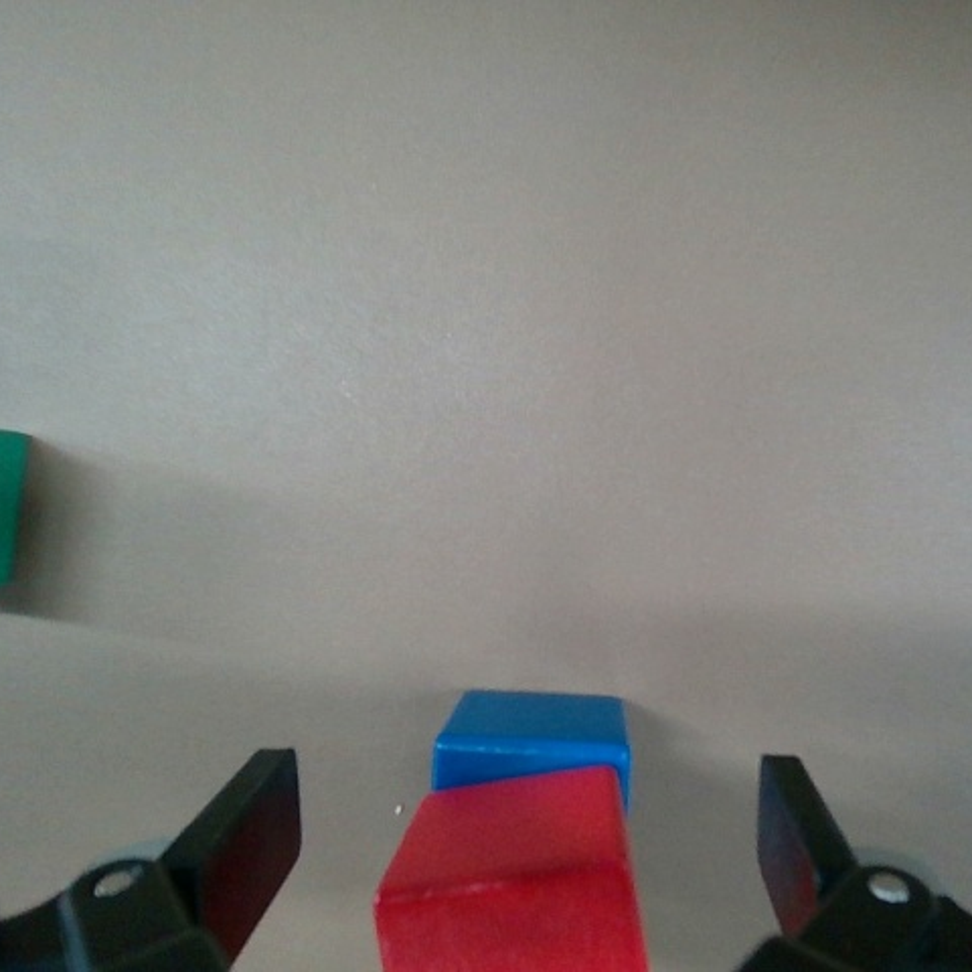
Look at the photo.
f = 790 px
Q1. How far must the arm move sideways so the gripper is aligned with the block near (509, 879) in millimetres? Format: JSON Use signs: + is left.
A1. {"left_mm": 4}

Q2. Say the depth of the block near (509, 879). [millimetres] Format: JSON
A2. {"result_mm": 143}

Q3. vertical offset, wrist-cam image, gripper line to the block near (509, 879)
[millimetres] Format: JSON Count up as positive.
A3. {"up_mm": -10}

